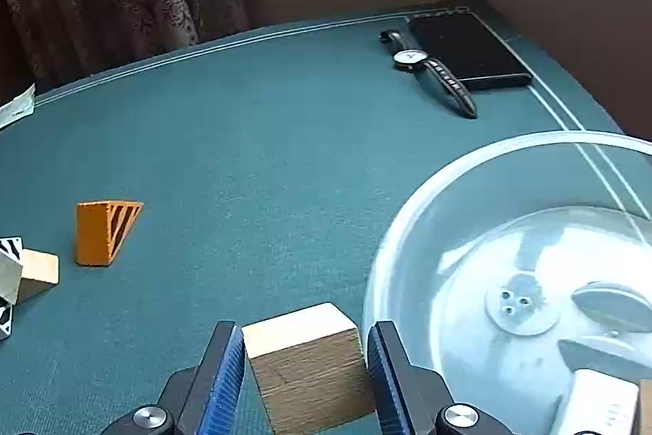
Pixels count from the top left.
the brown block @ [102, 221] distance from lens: 26.0 centimeters
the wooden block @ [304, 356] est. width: 2.8 centimeters
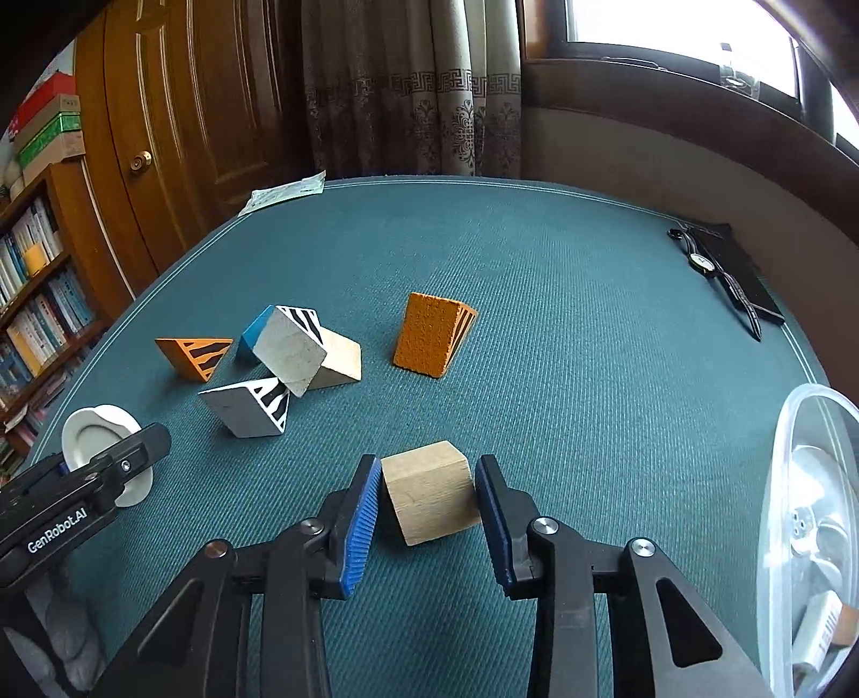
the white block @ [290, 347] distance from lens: 15.4 centimeters
